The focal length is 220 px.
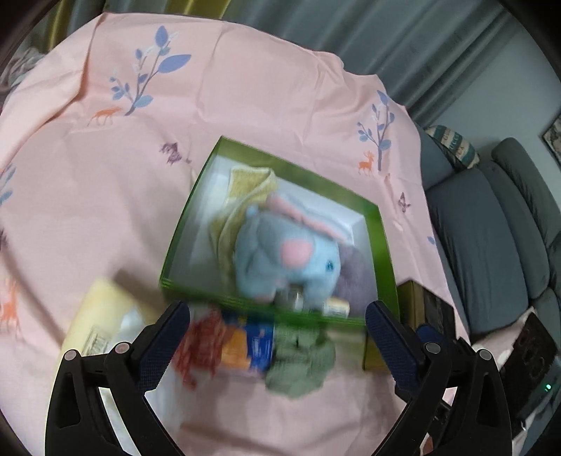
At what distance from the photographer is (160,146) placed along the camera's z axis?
0.265 metres

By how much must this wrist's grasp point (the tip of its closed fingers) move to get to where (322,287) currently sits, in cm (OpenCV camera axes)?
(3.8, 0.7, 5.2)

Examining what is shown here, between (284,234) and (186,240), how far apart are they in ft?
0.444

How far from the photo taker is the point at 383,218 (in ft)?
1.512

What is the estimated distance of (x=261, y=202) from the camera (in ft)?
0.766

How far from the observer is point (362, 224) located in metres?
0.354

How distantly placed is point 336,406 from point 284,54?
0.625 m

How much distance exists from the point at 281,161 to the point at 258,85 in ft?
0.746

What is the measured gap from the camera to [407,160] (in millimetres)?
541

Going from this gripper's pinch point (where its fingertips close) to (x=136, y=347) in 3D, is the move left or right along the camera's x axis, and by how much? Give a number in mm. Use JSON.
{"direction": "left", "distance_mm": 54}

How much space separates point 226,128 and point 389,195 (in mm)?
424

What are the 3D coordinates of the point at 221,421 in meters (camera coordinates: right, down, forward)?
(-0.056, 0.179, 0.152)

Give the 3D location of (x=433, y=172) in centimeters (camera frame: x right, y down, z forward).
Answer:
(67.7, -29.5, 73.4)

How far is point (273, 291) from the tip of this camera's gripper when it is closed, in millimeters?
46

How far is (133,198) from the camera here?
223 millimetres

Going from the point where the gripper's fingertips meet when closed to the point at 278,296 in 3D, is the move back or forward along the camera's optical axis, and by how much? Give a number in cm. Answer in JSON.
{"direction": "forward", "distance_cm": 5.5}

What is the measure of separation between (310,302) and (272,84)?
418mm

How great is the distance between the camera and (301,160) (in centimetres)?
41.6

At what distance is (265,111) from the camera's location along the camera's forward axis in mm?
394

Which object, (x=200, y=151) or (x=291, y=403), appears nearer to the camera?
(x=291, y=403)

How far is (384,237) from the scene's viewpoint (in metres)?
0.297

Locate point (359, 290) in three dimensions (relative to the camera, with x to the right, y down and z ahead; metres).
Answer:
(0.106, 0.067, 0.265)

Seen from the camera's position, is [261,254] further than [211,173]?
No

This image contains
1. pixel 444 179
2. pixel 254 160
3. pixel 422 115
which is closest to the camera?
pixel 254 160

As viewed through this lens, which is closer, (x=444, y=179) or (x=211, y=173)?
(x=211, y=173)

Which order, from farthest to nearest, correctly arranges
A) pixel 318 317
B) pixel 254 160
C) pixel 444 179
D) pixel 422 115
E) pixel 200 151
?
pixel 422 115 > pixel 444 179 > pixel 200 151 > pixel 254 160 > pixel 318 317

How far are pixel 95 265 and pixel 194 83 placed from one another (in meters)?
0.357
